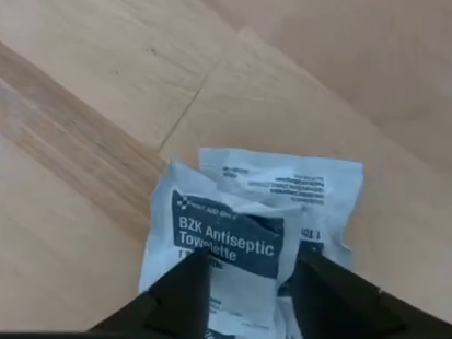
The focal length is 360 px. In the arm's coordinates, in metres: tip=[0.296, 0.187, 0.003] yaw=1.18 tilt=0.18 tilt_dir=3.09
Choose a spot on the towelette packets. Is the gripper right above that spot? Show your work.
Towelette packets: pixel (239, 236)
Spot straight below the gripper: (249, 258)
Error right in the picture ≈ -0.003 m
Error up in the picture ≈ 0.008 m
Picture right, in the arm's axes = (cos(yaw), sin(yaw)) = (cos(1.18), sin(1.18)) = (0.381, 0.925)
Picture up, in the arm's axes = (-sin(yaw), cos(yaw)) = (-0.925, 0.381)
Move = error right × picture right + error up × picture up = -0.003 × (0.381, 0.925) + 0.008 × (-0.925, 0.381) = (-0.009, 0.000) m
Goal = tip + move = (0.296, 0.187) + (-0.009, 0.000) = (0.287, 0.187) m
Distance to move = √((-0.009)² + 0.000²) = 0.009 m
Lined up (within 0.02 m)? 0.009 < 0.02, so yes
